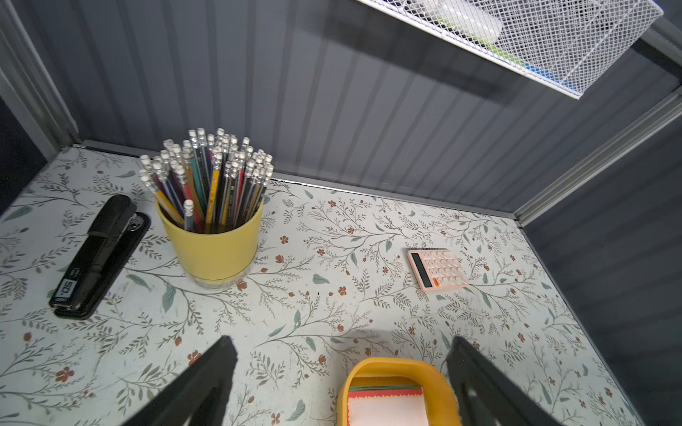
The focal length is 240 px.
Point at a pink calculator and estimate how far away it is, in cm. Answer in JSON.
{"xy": [437, 267], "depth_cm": 51.7}
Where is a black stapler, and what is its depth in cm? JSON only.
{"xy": [119, 227], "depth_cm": 33.3}
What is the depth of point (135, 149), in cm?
47.2
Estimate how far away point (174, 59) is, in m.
0.38
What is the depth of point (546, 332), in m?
0.53
